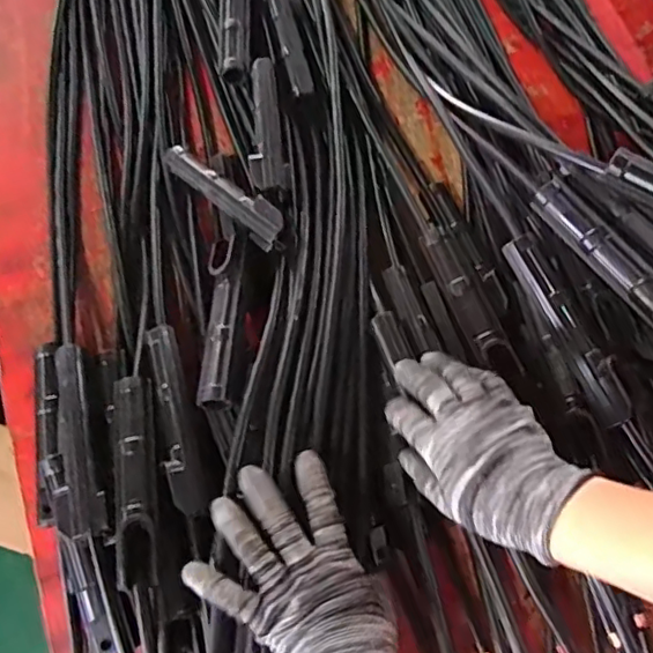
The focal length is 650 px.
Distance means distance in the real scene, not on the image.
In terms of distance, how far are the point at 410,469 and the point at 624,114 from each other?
38.2 centimetres

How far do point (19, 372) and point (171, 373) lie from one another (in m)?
0.16

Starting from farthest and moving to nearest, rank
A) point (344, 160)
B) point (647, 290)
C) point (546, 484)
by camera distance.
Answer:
point (344, 160), point (647, 290), point (546, 484)

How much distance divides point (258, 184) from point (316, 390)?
192 mm

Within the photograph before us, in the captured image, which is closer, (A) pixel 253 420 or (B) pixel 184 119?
(A) pixel 253 420

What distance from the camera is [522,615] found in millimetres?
523

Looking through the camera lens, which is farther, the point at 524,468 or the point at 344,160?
the point at 344,160

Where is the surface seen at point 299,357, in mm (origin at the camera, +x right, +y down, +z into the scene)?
(-21, 24, 509)

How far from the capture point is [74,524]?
1.545 ft

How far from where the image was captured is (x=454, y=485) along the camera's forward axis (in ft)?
1.35

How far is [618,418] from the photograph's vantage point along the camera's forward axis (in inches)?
18.06

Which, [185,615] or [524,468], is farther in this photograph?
[185,615]

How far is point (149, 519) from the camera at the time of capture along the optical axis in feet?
1.56

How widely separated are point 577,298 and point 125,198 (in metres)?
0.41

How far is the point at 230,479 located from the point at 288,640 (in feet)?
0.36

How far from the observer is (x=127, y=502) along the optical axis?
1.574 ft

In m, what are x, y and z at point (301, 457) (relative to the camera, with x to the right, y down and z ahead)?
(-0.018, 0.094, 0.473)

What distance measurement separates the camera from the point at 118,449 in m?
0.50

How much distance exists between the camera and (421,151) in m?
0.64

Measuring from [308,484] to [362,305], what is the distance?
15.5cm

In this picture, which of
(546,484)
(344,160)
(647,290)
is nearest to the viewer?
(546,484)

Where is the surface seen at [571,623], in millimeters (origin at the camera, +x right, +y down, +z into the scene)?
(192, 232, 518)

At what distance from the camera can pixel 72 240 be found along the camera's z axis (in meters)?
0.60
